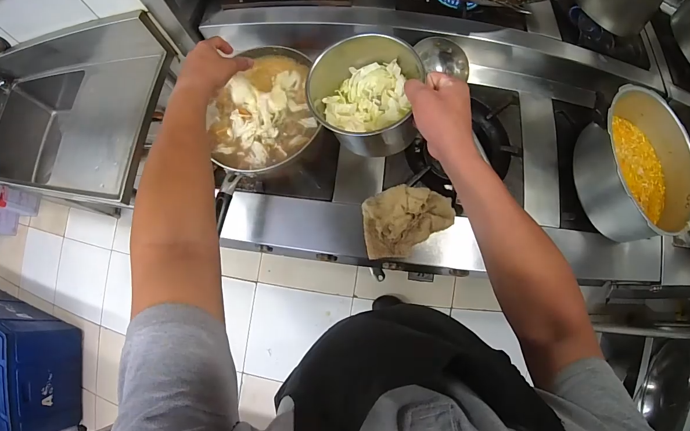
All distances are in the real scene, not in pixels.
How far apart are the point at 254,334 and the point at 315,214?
81.6cm

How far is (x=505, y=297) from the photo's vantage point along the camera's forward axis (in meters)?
0.365

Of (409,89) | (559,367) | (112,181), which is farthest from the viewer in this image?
(112,181)

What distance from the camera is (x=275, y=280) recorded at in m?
1.444

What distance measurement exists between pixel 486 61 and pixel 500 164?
25.5 cm

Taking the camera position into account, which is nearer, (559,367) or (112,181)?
(559,367)

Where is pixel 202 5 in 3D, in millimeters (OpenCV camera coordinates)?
(-331, -506, 698)

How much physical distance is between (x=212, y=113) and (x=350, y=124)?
374mm

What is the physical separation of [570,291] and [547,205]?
0.429 m

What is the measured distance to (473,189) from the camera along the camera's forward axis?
0.364m

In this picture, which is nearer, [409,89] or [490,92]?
[409,89]

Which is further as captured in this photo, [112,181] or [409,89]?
[112,181]

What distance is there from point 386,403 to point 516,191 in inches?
22.42

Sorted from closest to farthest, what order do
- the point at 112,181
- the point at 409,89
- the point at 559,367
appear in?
the point at 559,367
the point at 409,89
the point at 112,181

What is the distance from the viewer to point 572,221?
0.653 meters

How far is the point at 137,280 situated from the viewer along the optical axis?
262 millimetres

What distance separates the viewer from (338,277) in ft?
4.681

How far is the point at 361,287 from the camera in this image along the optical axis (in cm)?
143.2

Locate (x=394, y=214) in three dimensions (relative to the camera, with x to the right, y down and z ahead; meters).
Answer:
(0.091, -0.002, 0.650)

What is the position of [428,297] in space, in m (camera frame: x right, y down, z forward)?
(0.343, 0.333, 1.398)

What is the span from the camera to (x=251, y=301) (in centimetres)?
141.4

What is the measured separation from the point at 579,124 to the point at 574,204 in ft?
0.627

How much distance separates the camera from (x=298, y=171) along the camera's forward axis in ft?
2.317
